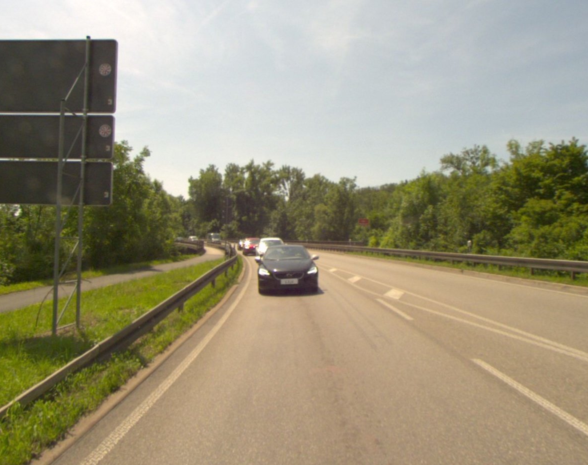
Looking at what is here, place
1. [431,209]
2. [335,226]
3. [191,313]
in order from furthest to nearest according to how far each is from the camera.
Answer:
[335,226], [431,209], [191,313]

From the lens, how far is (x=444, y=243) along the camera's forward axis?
2668cm

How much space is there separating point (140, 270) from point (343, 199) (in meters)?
46.2

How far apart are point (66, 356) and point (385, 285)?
11.8 metres

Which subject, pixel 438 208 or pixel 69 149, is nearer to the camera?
pixel 69 149

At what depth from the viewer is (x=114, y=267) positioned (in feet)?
80.9

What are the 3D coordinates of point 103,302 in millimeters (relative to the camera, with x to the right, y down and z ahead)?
(-4793, 1764, 11345)

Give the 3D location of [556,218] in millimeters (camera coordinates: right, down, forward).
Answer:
(11290, -582, 19747)

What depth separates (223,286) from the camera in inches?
594

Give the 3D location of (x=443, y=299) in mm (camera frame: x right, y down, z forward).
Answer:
(3972, 1776, 12094)

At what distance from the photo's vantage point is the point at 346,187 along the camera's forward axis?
68.8 meters

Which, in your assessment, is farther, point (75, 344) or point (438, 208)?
point (438, 208)

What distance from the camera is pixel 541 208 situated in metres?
19.8

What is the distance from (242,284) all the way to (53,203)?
422 inches

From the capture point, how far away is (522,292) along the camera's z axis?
13.2 meters

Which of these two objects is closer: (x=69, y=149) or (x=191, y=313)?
(x=69, y=149)

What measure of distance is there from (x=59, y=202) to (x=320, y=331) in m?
5.03

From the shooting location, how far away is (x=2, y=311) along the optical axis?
12368 mm

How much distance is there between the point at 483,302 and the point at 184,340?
24.9ft

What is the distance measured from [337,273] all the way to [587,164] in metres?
14.5

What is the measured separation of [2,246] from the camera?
1747 cm

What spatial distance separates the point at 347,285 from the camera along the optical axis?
53.1 ft

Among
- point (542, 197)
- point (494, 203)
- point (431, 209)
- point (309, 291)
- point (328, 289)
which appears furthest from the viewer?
point (431, 209)
